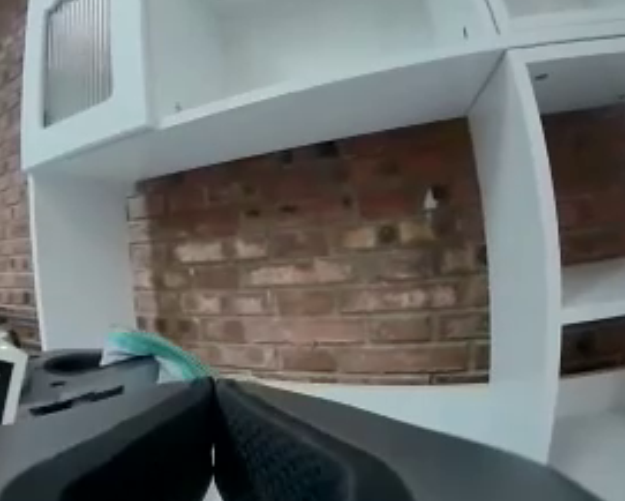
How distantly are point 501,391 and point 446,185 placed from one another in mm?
342

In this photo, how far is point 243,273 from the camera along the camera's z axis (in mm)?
716

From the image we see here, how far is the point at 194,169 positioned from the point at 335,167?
30.7cm

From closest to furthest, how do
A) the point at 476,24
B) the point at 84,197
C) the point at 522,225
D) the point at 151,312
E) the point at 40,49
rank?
the point at 476,24 → the point at 522,225 → the point at 40,49 → the point at 84,197 → the point at 151,312

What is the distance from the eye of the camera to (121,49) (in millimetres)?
378

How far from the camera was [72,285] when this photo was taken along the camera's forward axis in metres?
0.54

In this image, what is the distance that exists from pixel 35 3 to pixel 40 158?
1.089 ft

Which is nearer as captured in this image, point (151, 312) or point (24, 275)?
point (151, 312)

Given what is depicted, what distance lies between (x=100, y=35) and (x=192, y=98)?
175 mm

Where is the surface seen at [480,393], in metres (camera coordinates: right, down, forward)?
(0.273, 0.226, 0.545)

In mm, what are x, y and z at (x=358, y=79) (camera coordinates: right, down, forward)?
(54, -175, 345)

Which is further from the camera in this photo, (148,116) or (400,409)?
(400,409)

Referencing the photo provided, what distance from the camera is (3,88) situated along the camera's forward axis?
0.87 metres

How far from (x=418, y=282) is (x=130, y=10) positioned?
646mm

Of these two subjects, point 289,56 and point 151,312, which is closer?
point 289,56

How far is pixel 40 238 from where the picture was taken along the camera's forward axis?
1.563 ft

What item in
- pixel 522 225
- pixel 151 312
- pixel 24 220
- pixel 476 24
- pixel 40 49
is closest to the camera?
pixel 476 24

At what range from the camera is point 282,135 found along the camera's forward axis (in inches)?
20.40

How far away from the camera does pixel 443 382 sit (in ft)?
2.13

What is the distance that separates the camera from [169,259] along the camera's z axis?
0.75m

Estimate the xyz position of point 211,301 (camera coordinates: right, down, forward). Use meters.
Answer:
(-0.217, 0.114, 0.737)

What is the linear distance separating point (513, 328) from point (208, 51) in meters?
0.64

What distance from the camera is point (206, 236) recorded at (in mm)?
727
